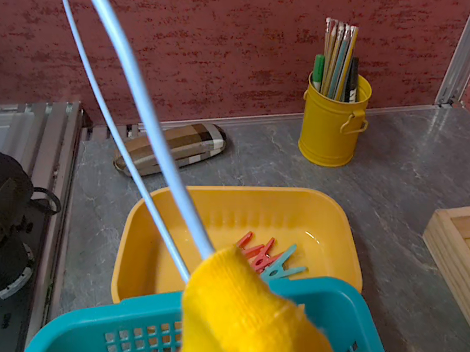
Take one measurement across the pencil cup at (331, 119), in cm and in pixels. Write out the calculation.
Physical size ≈ 9.6 cm
Opposite edges: (303, 116), (367, 124)
Apparent size = sqrt((367 - 303)^2 + (124 - 116)^2) = 64 px
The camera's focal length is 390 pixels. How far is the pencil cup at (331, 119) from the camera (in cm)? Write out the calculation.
Distance from the camera = focal length * physical size / apparent size = 390 * 9.6 / 64 = 58.5 cm
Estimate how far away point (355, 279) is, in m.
0.405
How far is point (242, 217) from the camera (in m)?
0.496
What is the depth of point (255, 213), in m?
0.494
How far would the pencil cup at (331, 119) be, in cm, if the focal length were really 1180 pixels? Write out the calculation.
Distance from the camera = focal length * physical size / apparent size = 1180 * 9.6 / 64 = 177.0 cm
